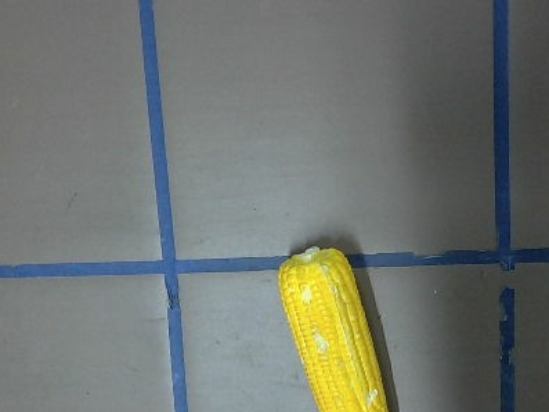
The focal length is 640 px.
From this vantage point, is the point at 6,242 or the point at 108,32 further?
the point at 6,242

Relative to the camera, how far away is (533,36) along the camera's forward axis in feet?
1.338

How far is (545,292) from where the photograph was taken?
0.427m

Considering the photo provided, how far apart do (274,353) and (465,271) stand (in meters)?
0.147

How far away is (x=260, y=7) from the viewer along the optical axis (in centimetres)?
43.2

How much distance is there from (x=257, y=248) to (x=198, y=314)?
6.6 cm

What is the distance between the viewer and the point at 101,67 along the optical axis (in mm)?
453

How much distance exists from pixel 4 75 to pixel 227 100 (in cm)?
15.9

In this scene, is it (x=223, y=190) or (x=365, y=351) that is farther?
(x=223, y=190)

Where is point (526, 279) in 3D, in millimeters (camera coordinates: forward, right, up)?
(428, 172, -51)

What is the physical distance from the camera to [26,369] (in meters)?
0.492

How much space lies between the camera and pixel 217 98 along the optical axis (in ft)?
1.456

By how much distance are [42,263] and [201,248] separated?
0.119 metres

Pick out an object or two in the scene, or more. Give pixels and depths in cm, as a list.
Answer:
- corn [339, 369]: 40.8 cm

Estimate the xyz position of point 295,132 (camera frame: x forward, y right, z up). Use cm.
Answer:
(43.9, 1.4, 5.1)

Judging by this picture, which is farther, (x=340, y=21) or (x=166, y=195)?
(x=166, y=195)

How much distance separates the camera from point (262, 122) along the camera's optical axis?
0.441 metres

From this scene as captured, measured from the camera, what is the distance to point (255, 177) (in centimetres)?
44.7
